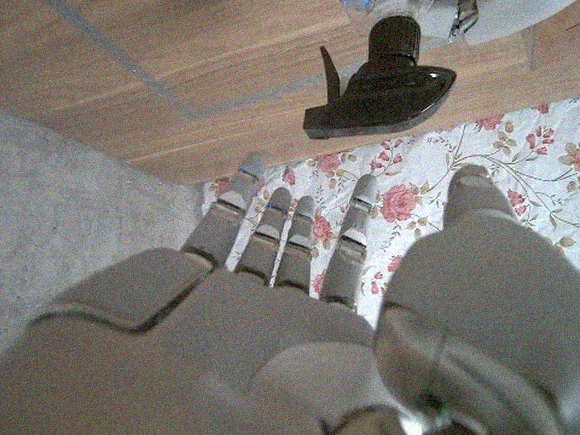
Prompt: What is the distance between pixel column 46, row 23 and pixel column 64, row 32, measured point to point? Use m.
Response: Around 0.014 meters

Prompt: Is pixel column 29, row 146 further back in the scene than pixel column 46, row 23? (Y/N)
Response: Y

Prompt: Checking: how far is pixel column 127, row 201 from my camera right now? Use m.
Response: Around 0.622 meters

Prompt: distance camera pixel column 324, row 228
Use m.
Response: Around 0.660 meters

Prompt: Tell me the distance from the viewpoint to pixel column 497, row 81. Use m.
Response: Around 0.448 meters

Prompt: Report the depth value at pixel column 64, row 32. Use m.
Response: Around 0.330 meters

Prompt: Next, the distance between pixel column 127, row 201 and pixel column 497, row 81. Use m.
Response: Around 0.760 meters

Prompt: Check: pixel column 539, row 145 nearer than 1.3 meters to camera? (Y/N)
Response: Y

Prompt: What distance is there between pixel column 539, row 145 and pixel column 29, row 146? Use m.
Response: Around 0.943 meters

